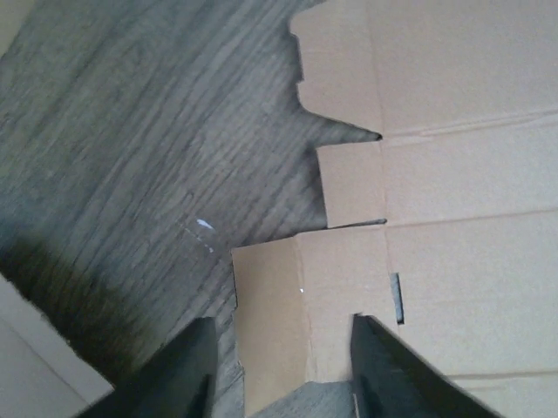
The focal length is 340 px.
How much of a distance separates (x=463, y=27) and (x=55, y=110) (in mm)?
274

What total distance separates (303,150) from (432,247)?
0.313ft

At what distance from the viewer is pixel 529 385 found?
0.19m

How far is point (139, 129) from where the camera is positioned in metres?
0.23

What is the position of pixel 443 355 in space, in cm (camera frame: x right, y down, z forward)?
(9.3, 8.3, 19.6)

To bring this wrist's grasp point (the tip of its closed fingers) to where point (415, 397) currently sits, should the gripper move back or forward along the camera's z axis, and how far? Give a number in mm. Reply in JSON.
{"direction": "back", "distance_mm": 40}

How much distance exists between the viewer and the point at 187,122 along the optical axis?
0.23 m

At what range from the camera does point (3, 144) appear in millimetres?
253

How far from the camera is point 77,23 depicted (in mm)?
240

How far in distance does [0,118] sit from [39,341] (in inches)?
6.56

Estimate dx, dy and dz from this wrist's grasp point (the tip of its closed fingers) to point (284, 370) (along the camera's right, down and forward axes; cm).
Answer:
(0.1, 6.4, 11.7)

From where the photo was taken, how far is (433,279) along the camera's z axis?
0.646 feet

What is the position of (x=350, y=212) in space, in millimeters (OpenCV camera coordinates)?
(41, 1, 206)

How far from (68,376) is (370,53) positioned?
29.6 centimetres

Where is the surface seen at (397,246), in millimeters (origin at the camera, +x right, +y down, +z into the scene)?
(67, 21, 201)

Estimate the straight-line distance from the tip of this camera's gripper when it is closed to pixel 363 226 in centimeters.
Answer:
12.2

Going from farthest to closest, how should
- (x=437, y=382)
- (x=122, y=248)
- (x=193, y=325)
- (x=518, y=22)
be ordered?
(x=122, y=248)
(x=518, y=22)
(x=193, y=325)
(x=437, y=382)

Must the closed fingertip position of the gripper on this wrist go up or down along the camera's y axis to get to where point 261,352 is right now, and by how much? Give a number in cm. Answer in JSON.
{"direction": "down", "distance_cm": 5.4}

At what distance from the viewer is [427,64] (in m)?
0.20

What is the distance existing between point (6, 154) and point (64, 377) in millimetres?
169

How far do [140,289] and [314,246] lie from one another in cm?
12.3

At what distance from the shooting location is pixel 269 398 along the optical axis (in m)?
0.21

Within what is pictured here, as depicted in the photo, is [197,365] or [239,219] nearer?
[197,365]

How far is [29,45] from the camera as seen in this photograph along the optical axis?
24.8 centimetres

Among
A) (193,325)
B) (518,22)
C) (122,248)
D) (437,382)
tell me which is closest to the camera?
(437,382)

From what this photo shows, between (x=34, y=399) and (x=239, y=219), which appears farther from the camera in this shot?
(x=34, y=399)

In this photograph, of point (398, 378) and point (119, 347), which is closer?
point (398, 378)
